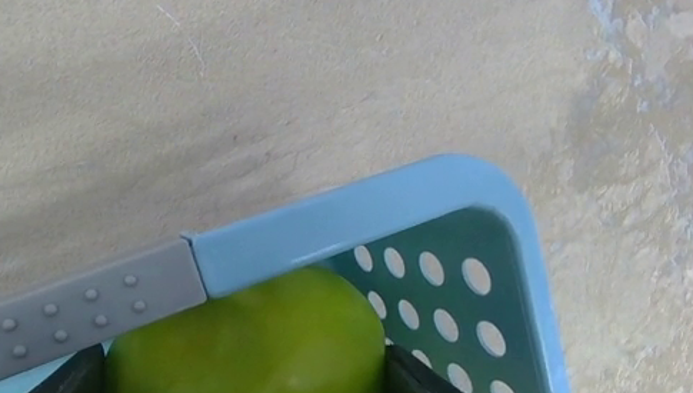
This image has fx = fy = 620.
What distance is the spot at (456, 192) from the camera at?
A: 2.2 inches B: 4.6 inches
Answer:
B: 4.6 inches
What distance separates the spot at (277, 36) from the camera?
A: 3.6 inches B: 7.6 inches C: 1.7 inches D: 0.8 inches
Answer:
B: 7.6 inches
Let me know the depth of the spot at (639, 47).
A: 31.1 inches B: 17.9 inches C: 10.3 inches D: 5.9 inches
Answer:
C: 10.3 inches
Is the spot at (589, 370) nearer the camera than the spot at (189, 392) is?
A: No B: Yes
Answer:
A: No
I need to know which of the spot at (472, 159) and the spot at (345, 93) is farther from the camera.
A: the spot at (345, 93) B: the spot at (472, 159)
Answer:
A: the spot at (345, 93)
